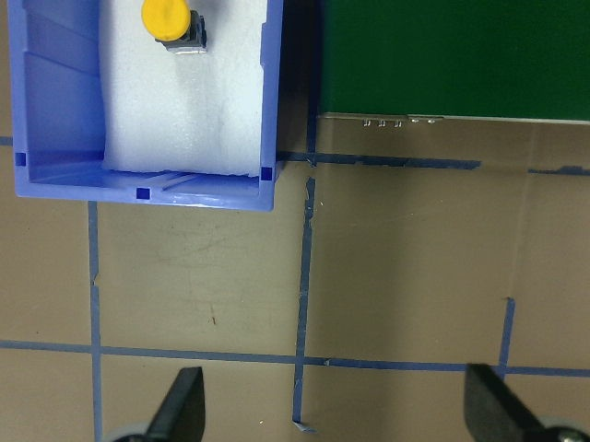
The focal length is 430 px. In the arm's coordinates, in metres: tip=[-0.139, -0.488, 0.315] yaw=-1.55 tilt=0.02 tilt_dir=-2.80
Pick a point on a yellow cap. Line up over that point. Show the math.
Yellow cap: pixel (167, 17)
Spot straight below the gripper: (309, 236)
Error right in the image ~ -0.114 m
Error up in the image ~ 0.199 m
Image right, in the arm's axes = (cos(yaw), sin(yaw)) = (cos(-1.55), sin(-1.55)) = (0.021, -1.000)
Image up, in the arm's axes = (-sin(yaw), cos(yaw)) = (1.000, 0.021)
Move = error right * image right + error up * image up = -0.114 * (0.021, -1.000) + 0.199 * (1.000, 0.021) = (0.197, 0.118) m
Target = tip + move = (-0.139, -0.488) + (0.197, 0.118) = (0.058, -0.370) m
Distance to move = sqrt(0.197**2 + 0.118**2) = 0.230 m
Already lined up (within 0.02 m)? 0.230 >= 0.02, so no
